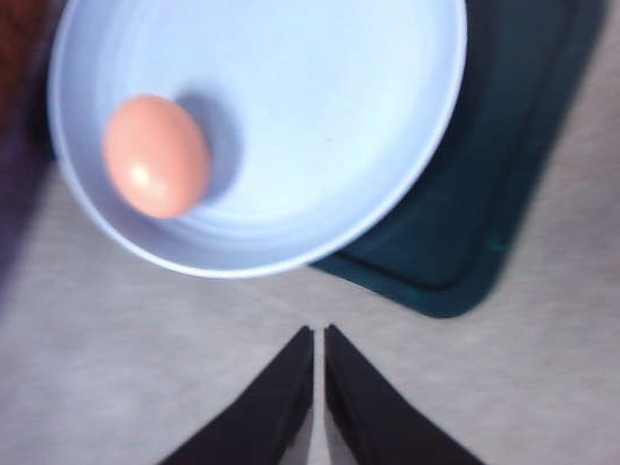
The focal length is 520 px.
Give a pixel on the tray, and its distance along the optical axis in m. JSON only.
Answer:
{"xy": [520, 160], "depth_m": 0.217}

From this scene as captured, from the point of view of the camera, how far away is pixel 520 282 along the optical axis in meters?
0.22

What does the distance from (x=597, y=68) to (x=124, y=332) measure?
0.25 metres

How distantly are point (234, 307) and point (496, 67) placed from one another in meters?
0.16

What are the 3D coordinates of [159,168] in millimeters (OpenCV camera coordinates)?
(-66, -28, 229)

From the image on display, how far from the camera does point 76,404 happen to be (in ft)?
0.90

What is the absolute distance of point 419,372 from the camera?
0.750 ft

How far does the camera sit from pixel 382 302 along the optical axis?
9.27 inches

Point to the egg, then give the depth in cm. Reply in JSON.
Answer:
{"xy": [155, 155], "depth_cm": 22.8}

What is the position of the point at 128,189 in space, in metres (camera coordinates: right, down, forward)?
(-0.081, -0.019, 0.232)

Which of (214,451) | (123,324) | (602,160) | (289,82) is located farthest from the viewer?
(123,324)

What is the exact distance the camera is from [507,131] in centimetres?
22.1

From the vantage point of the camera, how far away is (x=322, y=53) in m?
0.24

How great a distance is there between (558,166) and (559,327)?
6.7 centimetres

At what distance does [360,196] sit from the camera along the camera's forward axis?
0.23 metres

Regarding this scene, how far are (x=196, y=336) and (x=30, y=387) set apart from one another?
99mm

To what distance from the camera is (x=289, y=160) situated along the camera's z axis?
0.25 m

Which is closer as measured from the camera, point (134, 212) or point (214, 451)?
point (214, 451)

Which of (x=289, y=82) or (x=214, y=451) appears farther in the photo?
(x=289, y=82)
